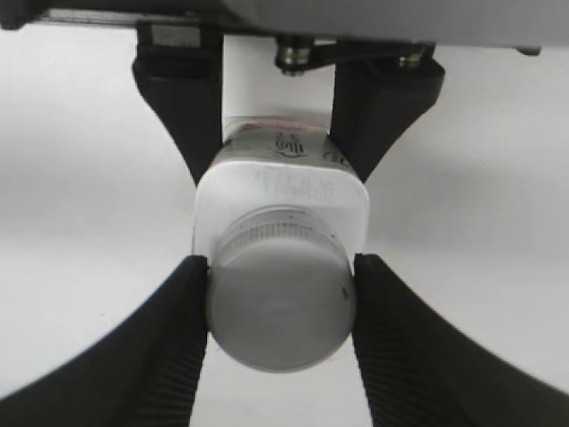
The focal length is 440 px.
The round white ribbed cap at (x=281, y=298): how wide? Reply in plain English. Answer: The round white ribbed cap at (x=281, y=298) is approximately 1.4 in in width.
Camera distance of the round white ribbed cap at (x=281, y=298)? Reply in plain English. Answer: The depth at the round white ribbed cap at (x=281, y=298) is 4.3 in.
